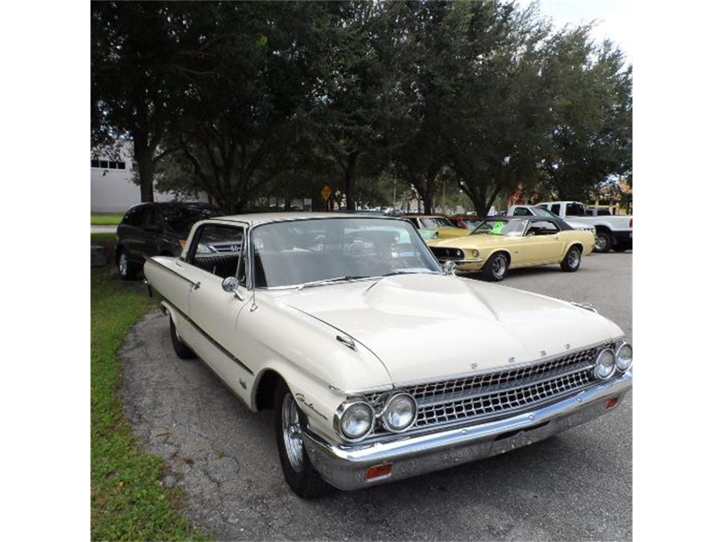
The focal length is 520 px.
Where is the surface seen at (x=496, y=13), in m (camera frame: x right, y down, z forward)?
(4.99, -9.53, 19.27)

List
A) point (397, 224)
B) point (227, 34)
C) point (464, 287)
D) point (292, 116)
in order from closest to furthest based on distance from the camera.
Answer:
point (464, 287), point (397, 224), point (227, 34), point (292, 116)

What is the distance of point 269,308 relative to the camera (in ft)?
10.6

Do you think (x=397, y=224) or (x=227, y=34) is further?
(x=227, y=34)

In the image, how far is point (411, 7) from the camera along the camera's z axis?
1781 cm

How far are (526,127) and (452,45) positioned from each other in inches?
225

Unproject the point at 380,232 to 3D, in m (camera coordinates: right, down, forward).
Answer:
(0.16, -0.31, 4.18)

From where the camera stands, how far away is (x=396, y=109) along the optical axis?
16312 mm

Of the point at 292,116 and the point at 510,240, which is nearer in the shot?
the point at 510,240

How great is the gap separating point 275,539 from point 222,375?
1481 millimetres

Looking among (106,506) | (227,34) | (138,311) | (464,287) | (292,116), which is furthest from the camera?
(292,116)

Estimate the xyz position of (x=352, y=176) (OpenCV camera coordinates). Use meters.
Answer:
(-0.40, -4.01, 22.05)

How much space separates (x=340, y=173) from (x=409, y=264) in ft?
86.0

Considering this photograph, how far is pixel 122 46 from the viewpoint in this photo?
32.9ft

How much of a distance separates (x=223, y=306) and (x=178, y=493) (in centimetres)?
129

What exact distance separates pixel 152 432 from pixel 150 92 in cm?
1182

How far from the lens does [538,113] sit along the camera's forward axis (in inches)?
839

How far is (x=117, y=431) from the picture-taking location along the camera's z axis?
378 cm

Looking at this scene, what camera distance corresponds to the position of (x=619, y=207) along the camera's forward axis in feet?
113

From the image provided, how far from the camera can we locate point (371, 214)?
449 cm

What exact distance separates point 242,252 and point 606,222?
1805cm

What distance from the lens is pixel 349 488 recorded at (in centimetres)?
243

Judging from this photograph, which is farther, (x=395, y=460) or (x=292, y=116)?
(x=292, y=116)
